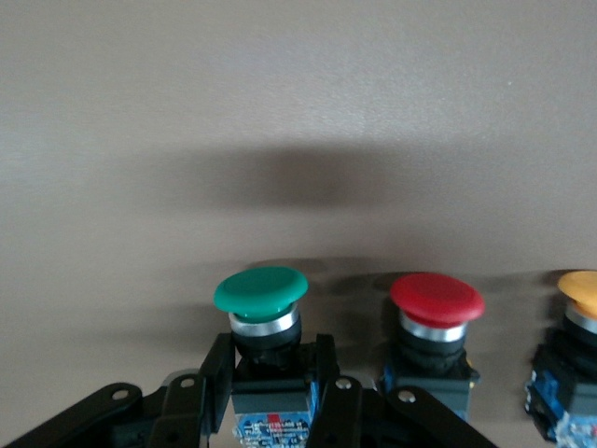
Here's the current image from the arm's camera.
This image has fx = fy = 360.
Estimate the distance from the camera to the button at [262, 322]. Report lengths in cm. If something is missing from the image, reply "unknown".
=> 14.1
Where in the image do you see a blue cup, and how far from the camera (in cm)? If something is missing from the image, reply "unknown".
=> unknown
